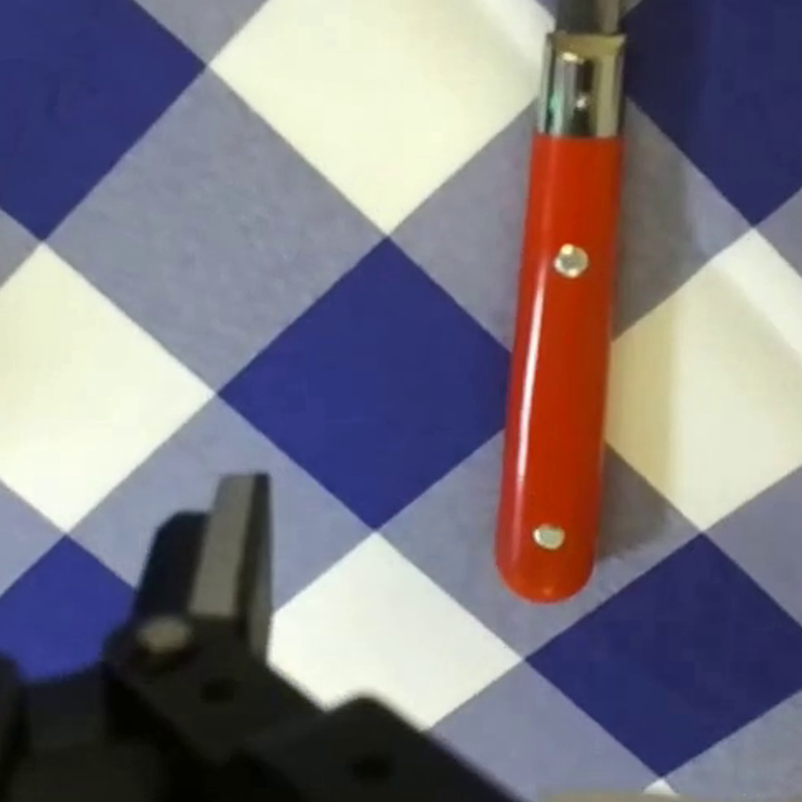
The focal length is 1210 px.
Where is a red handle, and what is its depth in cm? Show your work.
Location: (574, 174)
Edge pixels: (513, 364), (607, 371)
Size in the image = sqrt((607 - 513)^2 + (371 - 364)^2) = 94 px
Actual size ≈ 1.6 cm
Depth = focal length * actual size / size in the image = 1210 * 1.6 / 94 = 20.6 cm
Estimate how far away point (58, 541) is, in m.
0.243
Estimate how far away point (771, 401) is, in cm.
21.8
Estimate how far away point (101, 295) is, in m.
0.219
